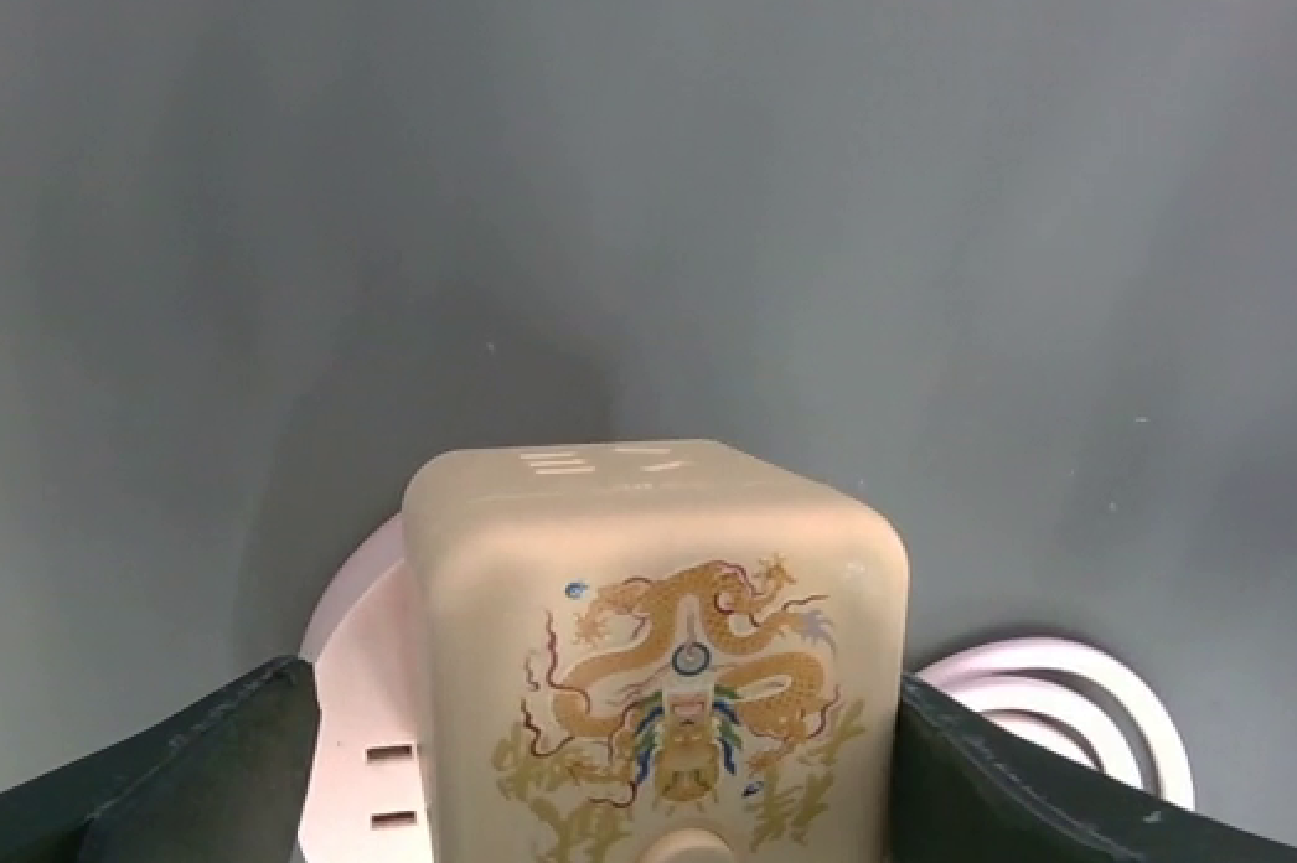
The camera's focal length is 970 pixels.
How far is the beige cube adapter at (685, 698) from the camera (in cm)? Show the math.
Real span ≈ 5.6 cm
Opposite edges: (422, 718), (897, 683)
Apparent span = √((897 − 422)² + (718 − 683)²) = 476 px
Depth = focal length × real span / apparent span = 970 × 5.6 / 476 = 11.4 cm
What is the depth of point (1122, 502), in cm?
22.4
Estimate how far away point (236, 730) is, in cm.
11.4
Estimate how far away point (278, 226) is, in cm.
17.1
